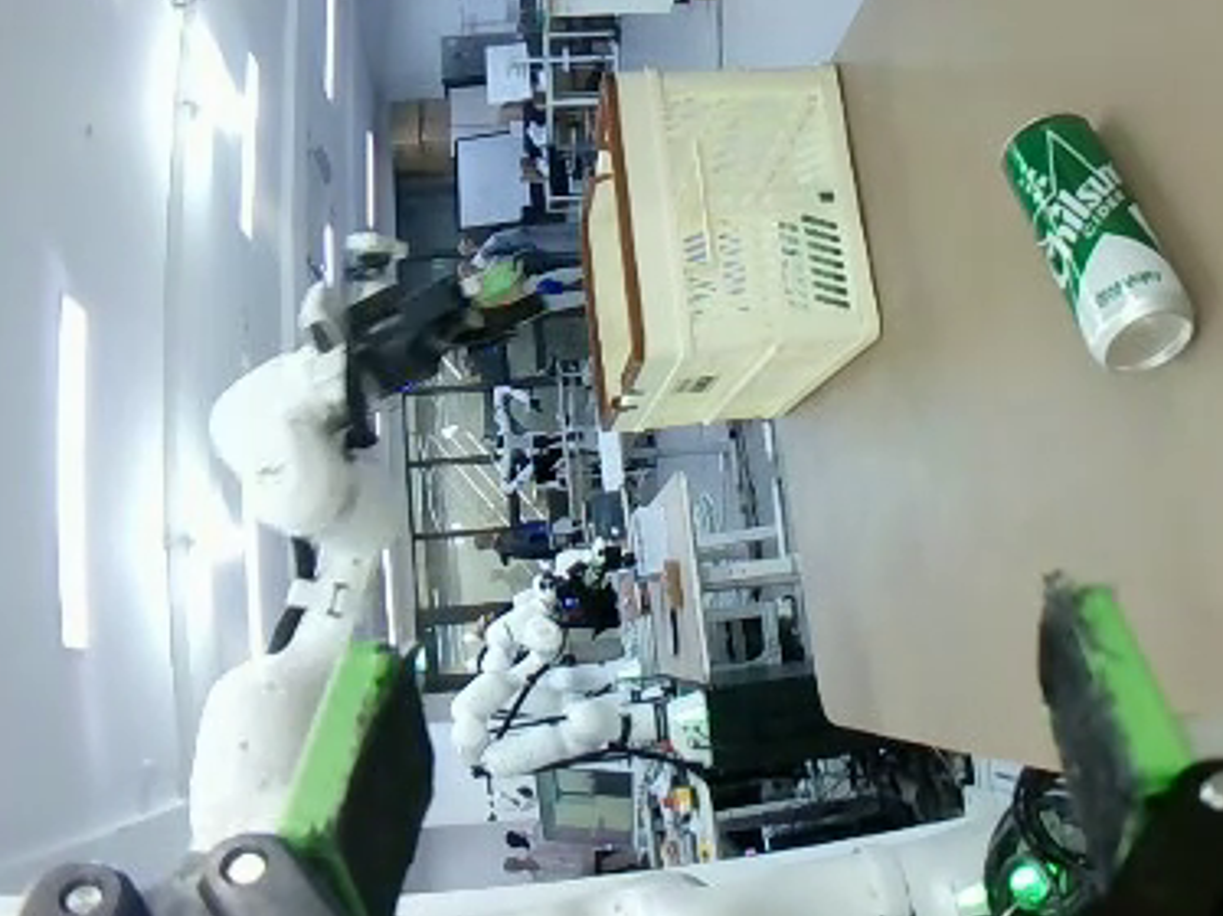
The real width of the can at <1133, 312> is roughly 50 mm.
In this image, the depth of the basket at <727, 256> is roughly 954 mm.
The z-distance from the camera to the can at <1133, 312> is 505 mm.
